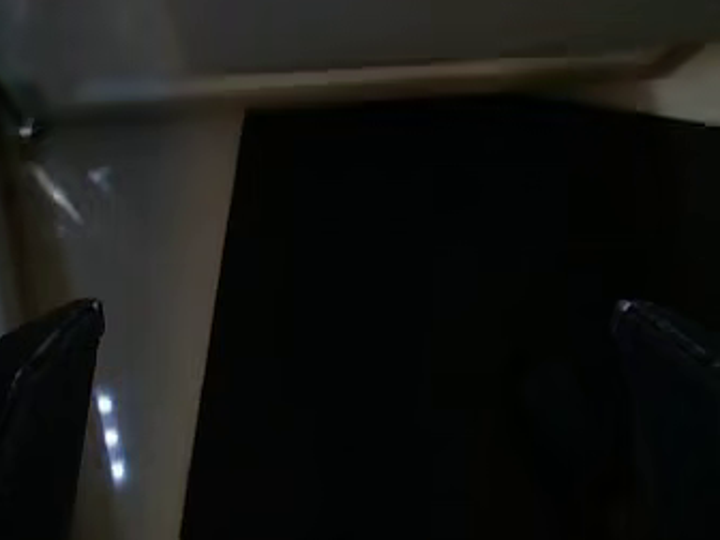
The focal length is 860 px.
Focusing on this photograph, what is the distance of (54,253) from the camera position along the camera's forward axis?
2.153 feet

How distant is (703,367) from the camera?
0.300 ft

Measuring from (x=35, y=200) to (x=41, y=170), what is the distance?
0.025m

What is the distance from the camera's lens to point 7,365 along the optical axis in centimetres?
8.6

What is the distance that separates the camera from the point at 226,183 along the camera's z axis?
0.690m

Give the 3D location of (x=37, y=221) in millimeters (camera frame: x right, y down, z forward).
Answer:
(-255, -38, 657)

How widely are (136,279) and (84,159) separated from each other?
10.8 centimetres

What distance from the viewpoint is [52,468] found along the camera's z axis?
8.7 centimetres

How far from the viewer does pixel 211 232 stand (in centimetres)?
68.1

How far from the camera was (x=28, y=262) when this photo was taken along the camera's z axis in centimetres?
65.0

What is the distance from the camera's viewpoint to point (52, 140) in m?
0.669

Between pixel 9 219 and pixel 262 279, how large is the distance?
20.5 cm

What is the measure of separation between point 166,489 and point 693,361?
0.598 m

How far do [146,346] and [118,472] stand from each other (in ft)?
0.319

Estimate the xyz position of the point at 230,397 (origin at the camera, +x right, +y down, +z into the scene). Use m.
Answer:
(-0.101, 0.098, 0.660)

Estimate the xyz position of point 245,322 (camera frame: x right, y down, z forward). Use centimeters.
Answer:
(-9.1, 4.1, 67.3)

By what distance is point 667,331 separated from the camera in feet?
0.334
